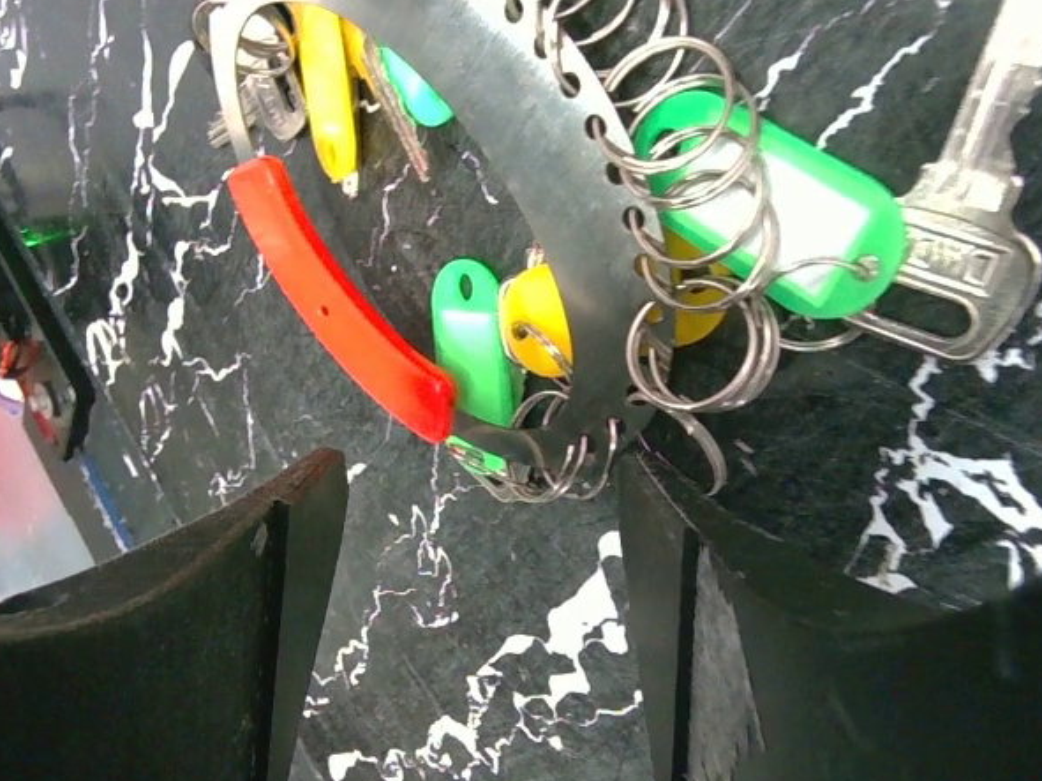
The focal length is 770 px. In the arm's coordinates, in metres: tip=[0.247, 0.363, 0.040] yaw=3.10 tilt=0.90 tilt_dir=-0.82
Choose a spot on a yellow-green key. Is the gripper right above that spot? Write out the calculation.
Yellow-green key: at (836, 207)
Going straight down, the gripper lands at: (523, 444)
Gap right in the picture ≈ 0.057 m
Gap up in the picture ≈ 0.050 m
Picture right, in the arm's axes = (cos(yaw), sin(yaw)) = (cos(3.10), sin(3.10)) = (-0.999, 0.042)
Picture up, in the arm's axes = (-sin(yaw), cos(yaw)) = (-0.042, -0.999)
Move = gap right * picture right + gap up * picture up = 0.057 * (-0.999, 0.042) + 0.050 * (-0.042, -0.999) = (-0.059, -0.048) m
Goal = tip + move = (0.247, 0.363) + (-0.059, -0.048) = (0.188, 0.315) m
Distance to move = sqrt((-0.059)^2 + (-0.048)^2) = 0.076 m
Lined up (within 0.02 m)? 0.076 >= 0.02, so no
